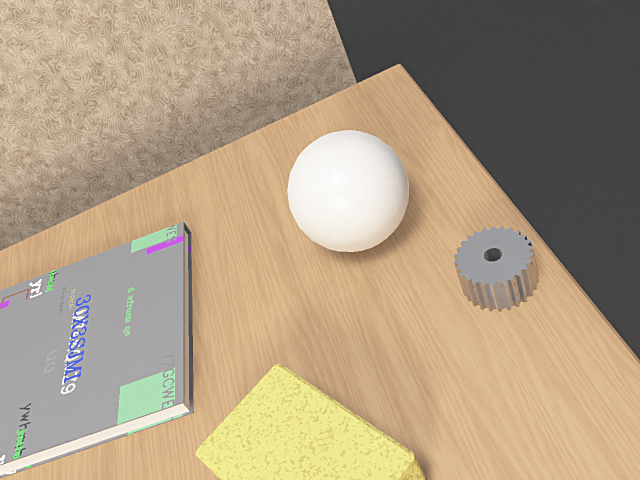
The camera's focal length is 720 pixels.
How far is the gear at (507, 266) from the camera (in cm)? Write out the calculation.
True size ≈ 3.7 cm
Edge pixels: (458, 277), (535, 261)
Size in the image = √((535 − 458)² + (277 − 261)²) = 79 px
Depth = focal length × true size ÷ size in the image = 720 × 3.7 ÷ 79 = 33.7 cm
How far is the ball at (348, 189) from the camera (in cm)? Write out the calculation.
True size ≈ 6.4 cm
Edge pixels: (348, 130), (348, 251)
Size in the image = 251 − 130 = 121 px
Depth = focal length × true size ÷ size in the image = 720 × 6.4 ÷ 121 = 38.1 cm
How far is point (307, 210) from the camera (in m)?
0.373
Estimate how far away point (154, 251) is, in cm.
45.4
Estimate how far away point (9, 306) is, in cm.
46.6
